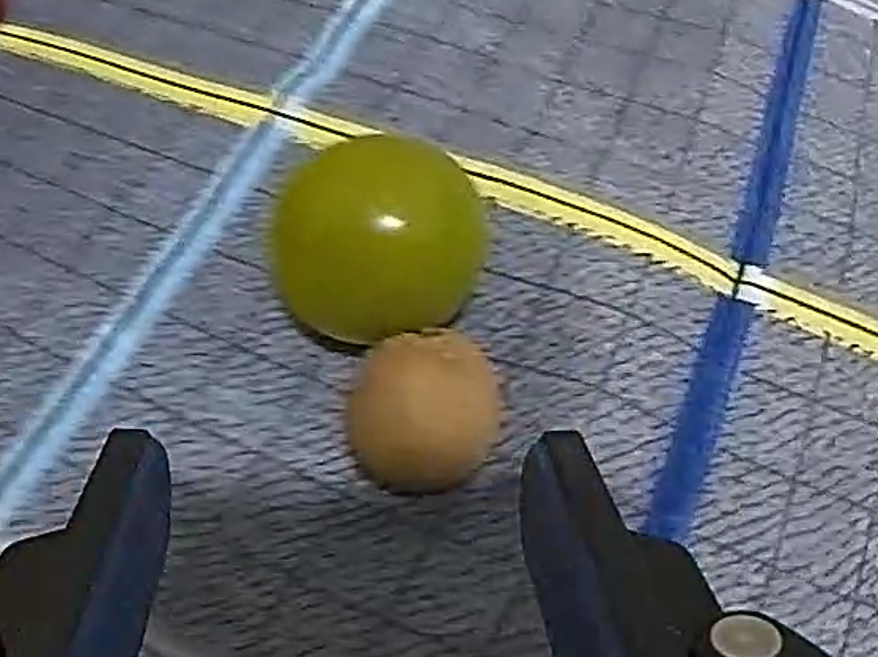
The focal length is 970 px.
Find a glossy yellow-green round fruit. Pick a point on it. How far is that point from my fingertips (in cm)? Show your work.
Where the fingertips would meet: pixel (345, 472), depth ≈ 12.9 cm
Glossy yellow-green round fruit: pixel (378, 234), depth ≈ 15.1 cm
Forward = object depth − fingertip depth = 15.1 − 12.9 = 2.2 cm
Right of the fingertips ≈ 0.5 cm
Down from the fingertips ≈ -3.2 cm
Straight-line distance = √(forward² + right² + down²) = √(2.2² + 0.5² + (-3.2)²) = 3.9 cm
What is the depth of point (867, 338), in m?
0.163
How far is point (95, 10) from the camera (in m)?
0.243
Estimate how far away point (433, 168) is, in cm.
15.9
